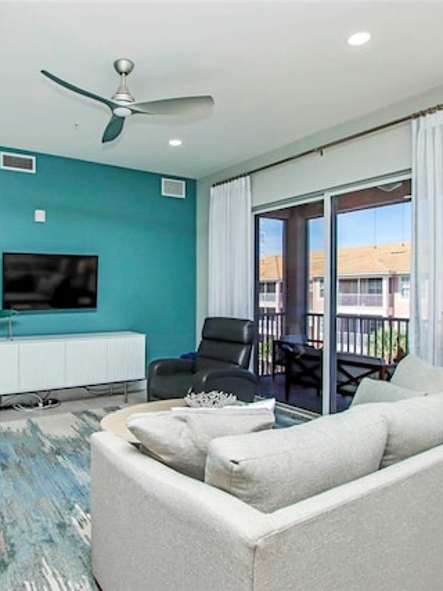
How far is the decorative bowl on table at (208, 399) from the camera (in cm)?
297.8
